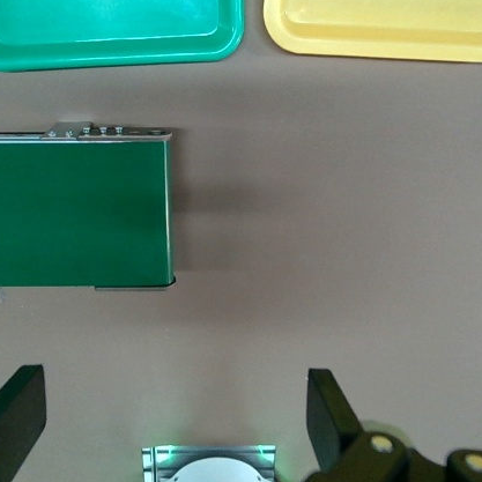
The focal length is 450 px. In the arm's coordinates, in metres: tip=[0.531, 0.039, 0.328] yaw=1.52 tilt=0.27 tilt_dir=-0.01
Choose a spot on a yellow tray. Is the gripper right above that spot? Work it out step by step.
Yellow tray: pixel (475, 0)
Going straight down, the gripper lands at: (191, 154)
Error right in the image ≈ 0.268 m
Error up in the image ≈ 0.144 m
Image right, in the arm's axes = (cos(yaw), sin(yaw)) = (cos(1.52), sin(1.52)) = (0.051, 0.999)
Image up, in the arm's axes = (-sin(yaw), cos(yaw)) = (-0.999, 0.051)
Move = error right × image right + error up × image up = 0.268 × (0.051, 0.999) + 0.144 × (-0.999, 0.051) = (-0.130, 0.275) m
Target = tip + move = (0.531, 0.039) + (-0.130, 0.275) = (0.401, 0.314) m
Distance to move = √((-0.130)² + 0.275²) = 0.304 m
Lined up (within 0.02 m)? 0.304 ≥ 0.02, so no
